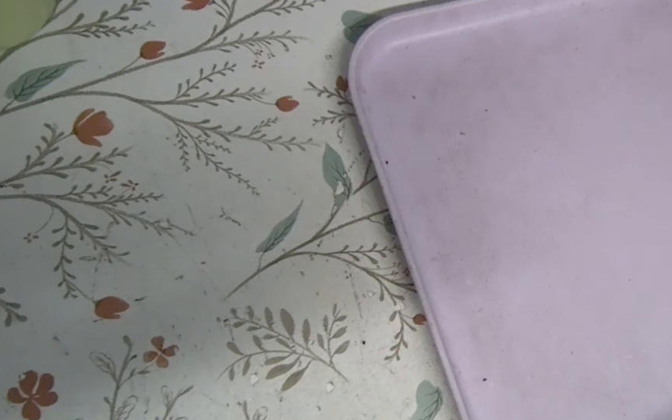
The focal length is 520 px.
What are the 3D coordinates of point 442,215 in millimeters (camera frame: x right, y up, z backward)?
(52, -2, -246)

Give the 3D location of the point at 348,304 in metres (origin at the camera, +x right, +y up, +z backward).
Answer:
(0.008, -0.040, -0.241)

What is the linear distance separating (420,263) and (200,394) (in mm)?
105

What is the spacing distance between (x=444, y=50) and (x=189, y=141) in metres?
0.127

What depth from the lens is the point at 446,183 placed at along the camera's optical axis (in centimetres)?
25.0

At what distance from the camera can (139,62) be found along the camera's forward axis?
275mm

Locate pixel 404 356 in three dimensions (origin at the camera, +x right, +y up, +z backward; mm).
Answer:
(32, -62, -232)

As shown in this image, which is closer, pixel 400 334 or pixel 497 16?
pixel 400 334

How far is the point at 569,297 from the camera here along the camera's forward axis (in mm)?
232

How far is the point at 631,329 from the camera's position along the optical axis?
22.6cm

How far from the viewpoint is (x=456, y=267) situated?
239 mm

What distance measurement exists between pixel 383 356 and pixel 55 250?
0.457 ft

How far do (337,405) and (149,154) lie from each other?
13.2 cm

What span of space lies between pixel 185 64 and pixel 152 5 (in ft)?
0.100

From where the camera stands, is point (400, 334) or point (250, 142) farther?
point (250, 142)

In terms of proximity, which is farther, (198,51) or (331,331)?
(198,51)

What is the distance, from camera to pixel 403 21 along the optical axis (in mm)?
262

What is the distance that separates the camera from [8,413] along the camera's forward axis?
0.779 ft

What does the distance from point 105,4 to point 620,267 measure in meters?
0.268

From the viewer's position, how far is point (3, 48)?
27.7 centimetres

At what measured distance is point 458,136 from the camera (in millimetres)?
257
